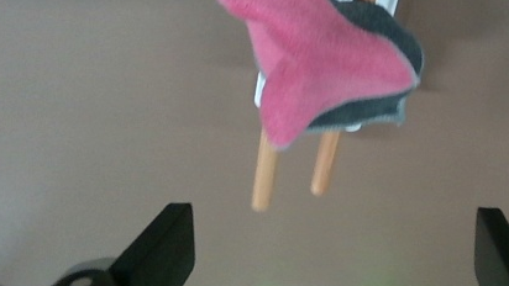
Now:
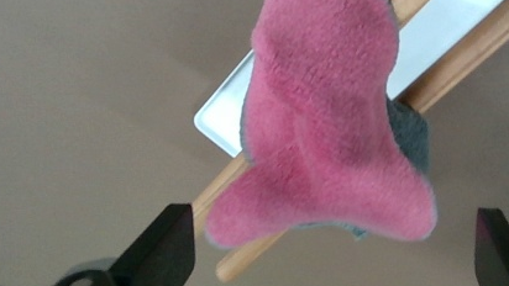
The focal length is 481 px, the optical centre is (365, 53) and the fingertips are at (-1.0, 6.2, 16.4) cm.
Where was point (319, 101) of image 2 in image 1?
[263, 7]
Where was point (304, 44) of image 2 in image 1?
out of view
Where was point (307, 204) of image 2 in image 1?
[308, 85]
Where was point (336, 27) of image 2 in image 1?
out of view
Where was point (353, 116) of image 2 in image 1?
[292, 9]
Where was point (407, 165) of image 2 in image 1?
[356, 31]
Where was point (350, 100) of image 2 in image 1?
[285, 0]
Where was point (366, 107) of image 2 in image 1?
[302, 2]
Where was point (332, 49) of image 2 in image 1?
out of view
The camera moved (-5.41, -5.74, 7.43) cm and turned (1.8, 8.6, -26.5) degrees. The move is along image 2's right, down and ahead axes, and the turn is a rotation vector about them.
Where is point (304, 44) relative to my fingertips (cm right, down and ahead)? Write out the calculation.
In image 1: out of view, so can't triangulate
Depth by eye ≈ 15.5 cm
Right of the camera = (x - centre x) * depth / focal length = (304 - 365) * 15.5 / 481 = -2.0 cm
Down from the camera = (y - centre y) * depth / focal length = (44 - 53) * 15.5 / 481 = -0.3 cm
Offset = (right, down, depth) - fingertips = (-2.0, -0.3, 15.5) - (-1.0, 6.2, 16.4) = (-1.0, -6.5, -0.9) cm
Between the fingers? no
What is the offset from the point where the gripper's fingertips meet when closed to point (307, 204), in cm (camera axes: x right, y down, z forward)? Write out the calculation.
In image 1: (308, 85)
Lens distortion: small
Without the rotation = (308, 85) rotated by (-1.8, -8.6, 26.5) degrees = (223, 54)
Parallax in y = 54 - 204 = -150 px
Pixels from centre = 54 - 53 = 1 px
Depth = (focal length * move down - pixels from centre * move ahead) / parallax = (481 * (-5.74) - 1 * 7.43) / (-150) = (-2760.94 - 7.43) / (-150) = -2768.37 / (-150) = 18.5 cm
Right of the camera = (x - centre x) * depth / focal length = (307 - 365) * 18.5 / 481 = -2.2 cm
Down from the camera = (y - centre y) * depth / focal length = (204 - 53) * 18.5 / 481 = 5.8 cm
Offset = (right, down, depth) - fingertips = (-2.2, 5.8, 18.5) - (-1.0, 6.2, 16.4) = (-1.2, -0.4, 2.1) cm
Between the fingers? no
